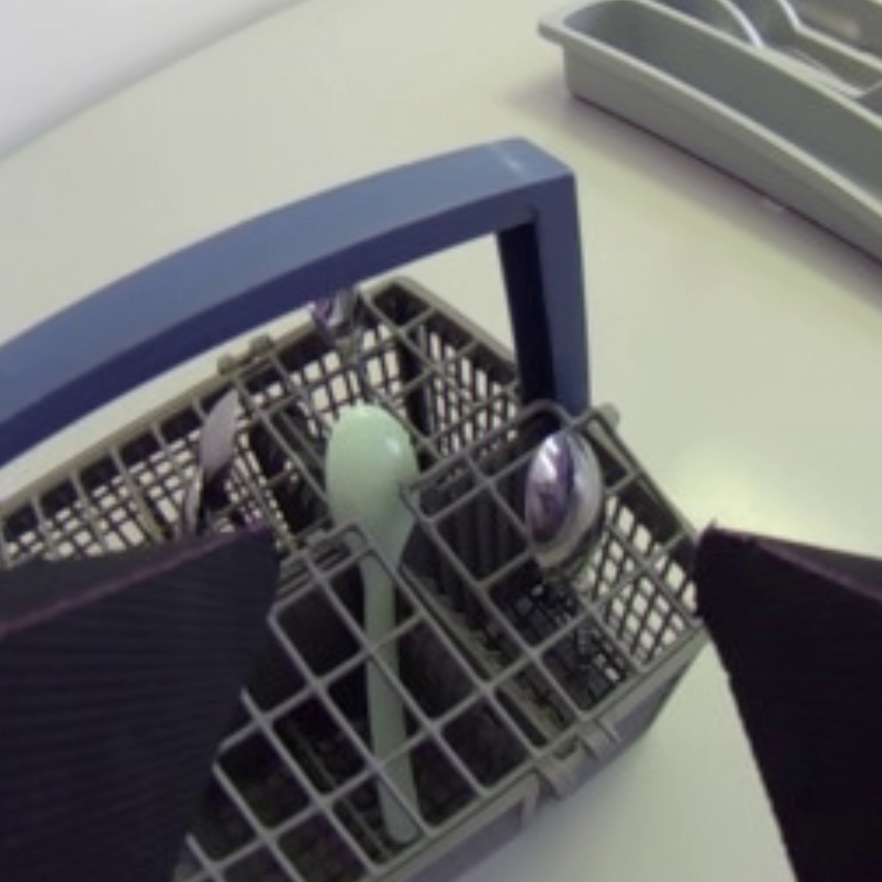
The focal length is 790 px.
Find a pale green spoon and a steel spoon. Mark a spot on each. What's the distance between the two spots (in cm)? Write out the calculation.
Pale green spoon: pixel (372, 470), depth ≈ 18.6 cm
Steel spoon: pixel (554, 491), depth ≈ 16.8 cm
Gap in the image plane ≈ 4.2 cm
Depth gap = 18.6 - 16.8 = 1.8 cm
Straight-line distance = √(gap in the image plane² + depth gap²) = √(4.2² + 1.8²) = 4.6 cm
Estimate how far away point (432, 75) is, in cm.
57.9
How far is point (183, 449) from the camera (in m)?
0.22
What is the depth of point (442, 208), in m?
0.13
